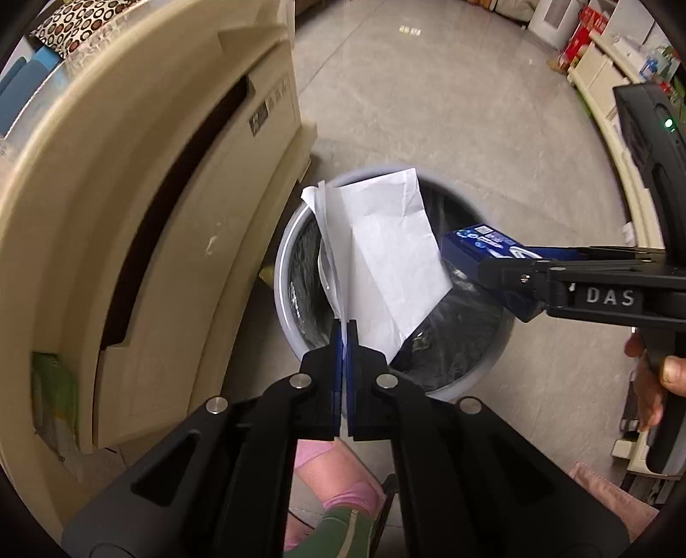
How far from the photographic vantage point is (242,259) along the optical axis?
0.394 meters

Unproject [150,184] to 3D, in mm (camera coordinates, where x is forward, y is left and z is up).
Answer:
(171, 164, 70)

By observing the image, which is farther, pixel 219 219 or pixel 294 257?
pixel 219 219

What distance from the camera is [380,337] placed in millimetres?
144

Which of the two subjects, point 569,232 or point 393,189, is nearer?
point 393,189

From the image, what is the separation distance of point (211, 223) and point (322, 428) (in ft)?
0.917

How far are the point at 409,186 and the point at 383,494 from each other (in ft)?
1.674

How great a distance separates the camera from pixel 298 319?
0.227 meters

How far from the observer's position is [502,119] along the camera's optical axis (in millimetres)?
642

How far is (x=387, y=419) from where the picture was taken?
0.220ft

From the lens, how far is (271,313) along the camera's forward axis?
0.466m

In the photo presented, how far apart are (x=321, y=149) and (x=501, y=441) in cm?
62.4

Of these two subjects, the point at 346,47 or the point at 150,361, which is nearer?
the point at 150,361

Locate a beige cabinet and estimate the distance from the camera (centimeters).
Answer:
[142,223], 17.5 centimeters

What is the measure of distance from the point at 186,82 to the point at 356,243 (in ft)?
0.659

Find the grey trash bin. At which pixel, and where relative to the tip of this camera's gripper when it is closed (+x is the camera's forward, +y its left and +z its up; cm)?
[284,274], offset (9.8, 5.2, 2.9)

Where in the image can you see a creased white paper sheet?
(386,253)

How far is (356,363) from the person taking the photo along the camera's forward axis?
0.296 ft

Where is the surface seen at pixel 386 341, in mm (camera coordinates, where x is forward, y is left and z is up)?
(144, -23, -41)

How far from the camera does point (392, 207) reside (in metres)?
0.177
